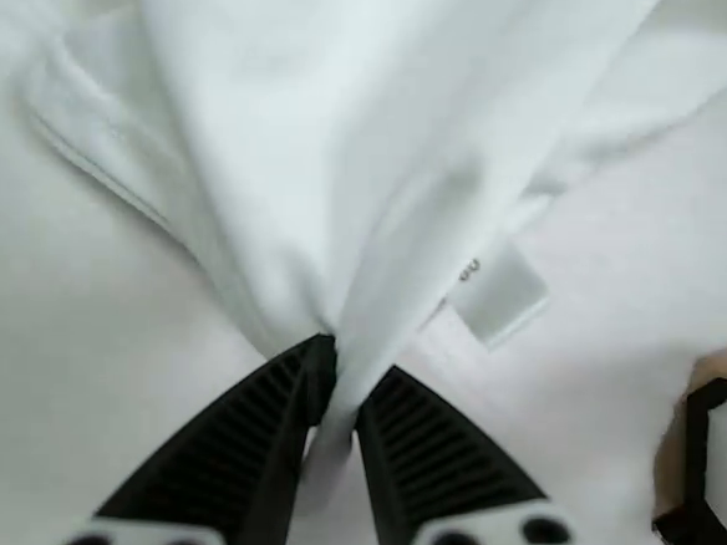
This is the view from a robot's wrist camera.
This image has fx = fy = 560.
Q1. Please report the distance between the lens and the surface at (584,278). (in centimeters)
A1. It's about 19.3cm away.

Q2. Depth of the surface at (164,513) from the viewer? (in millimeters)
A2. About 79mm.

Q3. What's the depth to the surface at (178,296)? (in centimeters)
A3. It's 18.8cm away.

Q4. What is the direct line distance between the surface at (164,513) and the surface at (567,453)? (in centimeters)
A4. They're about 18.7cm apart.

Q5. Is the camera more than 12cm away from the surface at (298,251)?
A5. yes

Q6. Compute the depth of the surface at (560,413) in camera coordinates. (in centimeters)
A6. The surface at (560,413) sits about 21.8cm away.

